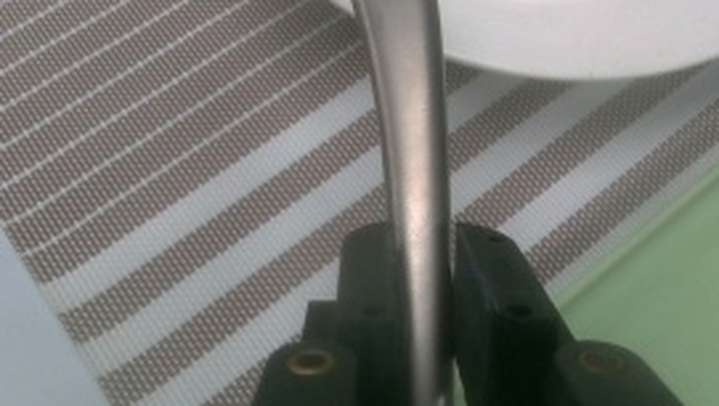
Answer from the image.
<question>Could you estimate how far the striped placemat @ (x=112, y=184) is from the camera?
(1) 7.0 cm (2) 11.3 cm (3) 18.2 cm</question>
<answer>(3) 18.2 cm</answer>
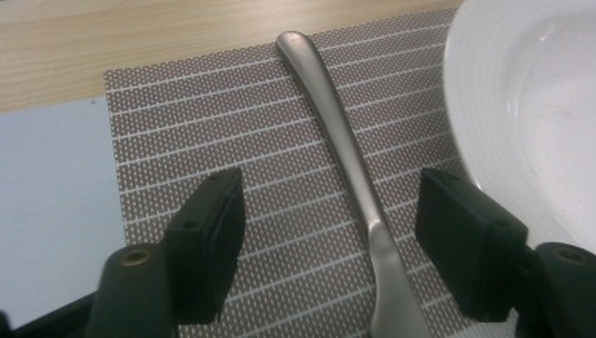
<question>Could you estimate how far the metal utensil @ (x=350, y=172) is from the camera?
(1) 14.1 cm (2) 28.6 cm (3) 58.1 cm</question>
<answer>(1) 14.1 cm</answer>
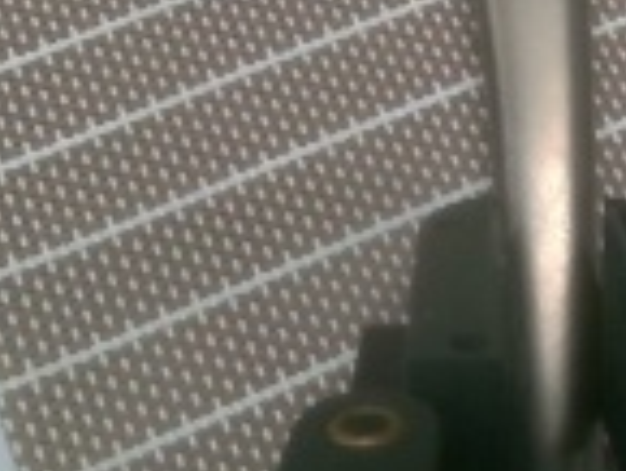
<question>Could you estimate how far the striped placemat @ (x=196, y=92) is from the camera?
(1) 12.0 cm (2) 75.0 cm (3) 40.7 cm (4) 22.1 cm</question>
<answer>(1) 12.0 cm</answer>
